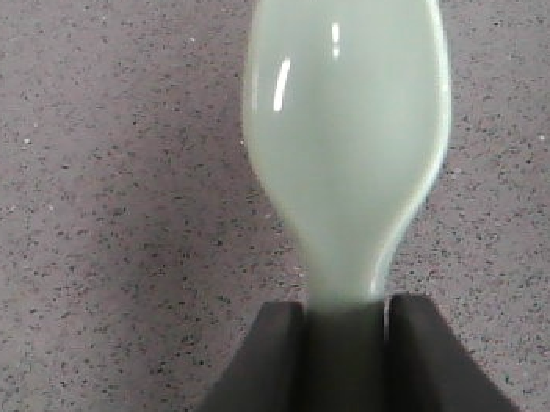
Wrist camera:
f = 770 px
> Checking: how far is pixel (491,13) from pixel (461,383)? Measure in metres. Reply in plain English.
distance from pixel (491,13) to pixel (461,383) is roughly 0.42 metres
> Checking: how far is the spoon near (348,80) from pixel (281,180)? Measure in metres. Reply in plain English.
distance from the spoon near (348,80) to pixel (281,180) is roughly 0.02 metres
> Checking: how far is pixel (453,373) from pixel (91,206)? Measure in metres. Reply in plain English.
distance from pixel (453,373) to pixel (91,206) is roughly 0.36 metres
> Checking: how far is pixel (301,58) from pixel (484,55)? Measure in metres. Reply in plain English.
distance from pixel (301,58) to pixel (484,55) is roughly 0.36 metres
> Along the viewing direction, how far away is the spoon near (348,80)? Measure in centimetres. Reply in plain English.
From where the picture was taken, the spoon near (348,80) is about 13 centimetres away.
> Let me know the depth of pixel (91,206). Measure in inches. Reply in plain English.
Pixel (91,206) is at a depth of 17 inches.
